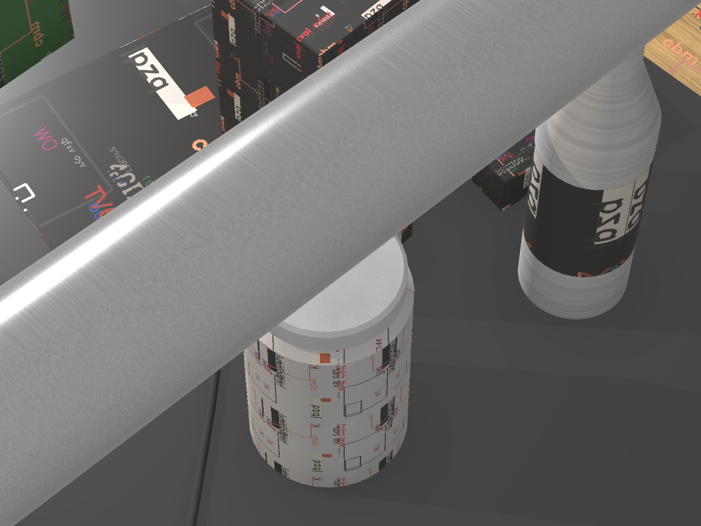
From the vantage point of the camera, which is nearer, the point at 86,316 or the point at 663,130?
the point at 86,316

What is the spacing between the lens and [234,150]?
0.530 m

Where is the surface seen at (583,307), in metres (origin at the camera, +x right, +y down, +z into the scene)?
(0.124, 0.024, 1.032)

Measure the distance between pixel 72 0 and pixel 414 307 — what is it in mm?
301

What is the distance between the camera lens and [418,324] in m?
1.039

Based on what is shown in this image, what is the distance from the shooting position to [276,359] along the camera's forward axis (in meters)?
0.889

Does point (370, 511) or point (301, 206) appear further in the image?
point (370, 511)

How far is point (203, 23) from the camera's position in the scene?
115.0 cm

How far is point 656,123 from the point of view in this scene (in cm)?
93.4

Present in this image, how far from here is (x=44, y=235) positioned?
3.513 feet

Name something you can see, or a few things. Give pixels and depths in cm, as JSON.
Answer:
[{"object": "bottle", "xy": [589, 193], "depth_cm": 95.0}]

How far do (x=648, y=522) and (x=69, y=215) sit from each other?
0.356m

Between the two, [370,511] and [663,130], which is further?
[663,130]

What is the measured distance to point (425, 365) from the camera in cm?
102.4

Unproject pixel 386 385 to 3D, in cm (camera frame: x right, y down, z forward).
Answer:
(1.7, 5.8, 91.7)

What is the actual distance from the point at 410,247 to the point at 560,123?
16.6 centimetres

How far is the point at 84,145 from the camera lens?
1097 mm

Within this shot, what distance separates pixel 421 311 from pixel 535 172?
11.6 centimetres
